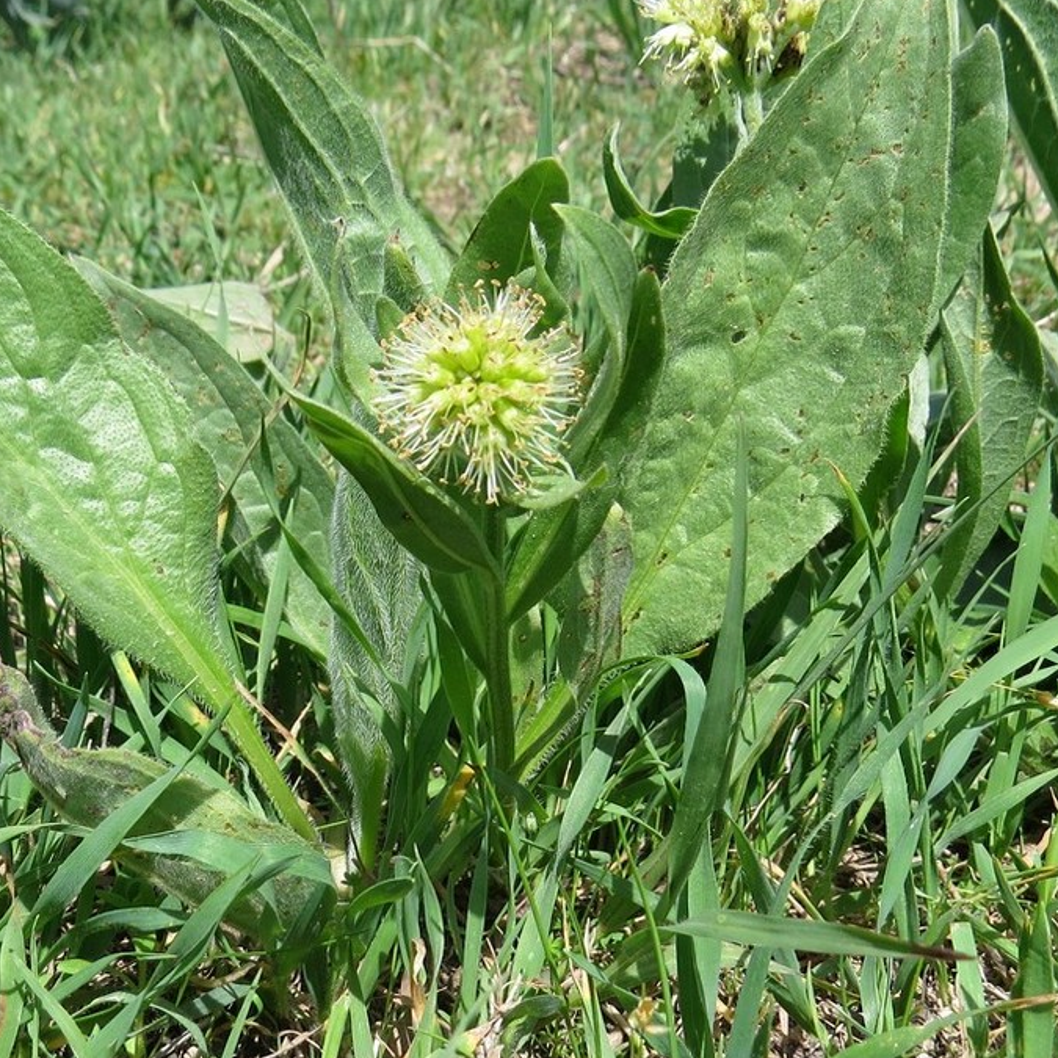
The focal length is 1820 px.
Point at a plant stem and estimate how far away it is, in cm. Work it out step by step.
Pixel: (500, 657)
Edge pixels: (496, 510), (502, 773)
Span in pixels = √((502 − 496)² + (773 − 510)²) = 263 px
Actual span ≈ 5.6 cm
Depth = focal length × actual span / span in pixels = 1820 × 5.6 / 263 = 38.8 cm
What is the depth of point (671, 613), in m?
0.418
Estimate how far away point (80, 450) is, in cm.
42.1
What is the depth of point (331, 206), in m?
0.416
